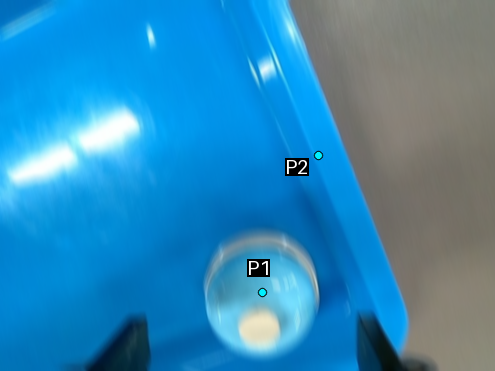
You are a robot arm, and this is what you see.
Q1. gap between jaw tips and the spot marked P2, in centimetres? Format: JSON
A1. {"result_cm": 8}

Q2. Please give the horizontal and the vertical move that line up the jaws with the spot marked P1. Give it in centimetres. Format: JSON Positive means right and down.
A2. {"right_cm": 0, "down_cm": -1}

